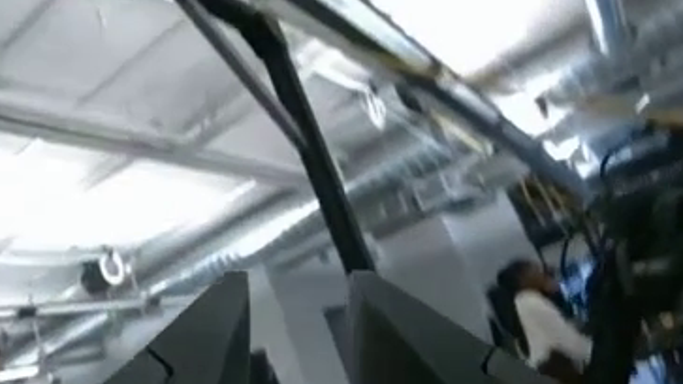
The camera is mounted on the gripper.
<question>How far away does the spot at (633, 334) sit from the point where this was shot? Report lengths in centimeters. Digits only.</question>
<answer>84.6</answer>
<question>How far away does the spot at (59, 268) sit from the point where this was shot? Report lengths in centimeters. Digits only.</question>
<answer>489.8</answer>
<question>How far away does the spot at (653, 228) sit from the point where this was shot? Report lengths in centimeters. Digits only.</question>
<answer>74.0</answer>
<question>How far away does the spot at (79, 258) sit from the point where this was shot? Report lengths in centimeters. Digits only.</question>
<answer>495.8</answer>
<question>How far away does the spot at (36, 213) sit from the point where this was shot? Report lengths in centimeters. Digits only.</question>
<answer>398.2</answer>
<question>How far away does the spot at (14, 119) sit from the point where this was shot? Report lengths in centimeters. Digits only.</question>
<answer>276.4</answer>
